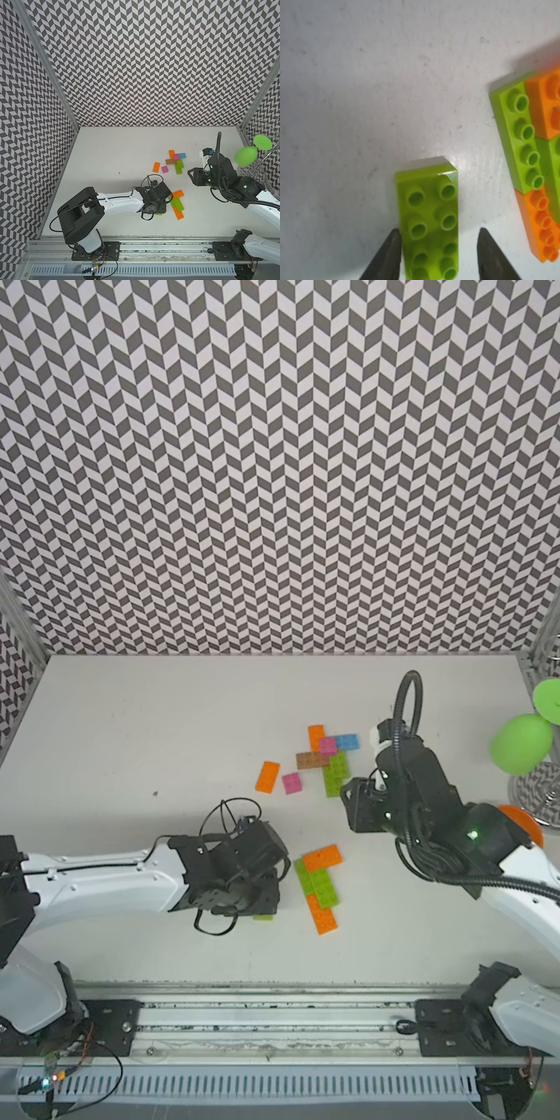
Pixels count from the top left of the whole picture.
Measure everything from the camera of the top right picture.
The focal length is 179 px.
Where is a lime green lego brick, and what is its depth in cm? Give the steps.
Pixel: (427, 208)
Opposite edges: (400, 226), (457, 220)
Span in pixels = √((457 - 400)² + (226 - 220)²) = 57 px
Real span ≈ 2.8 cm
Depth = focal length × real span / span in pixels = 179 × 2.8 / 57 = 8.8 cm
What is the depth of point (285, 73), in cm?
6.8
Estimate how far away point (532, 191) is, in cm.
11.5
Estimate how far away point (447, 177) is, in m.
0.089
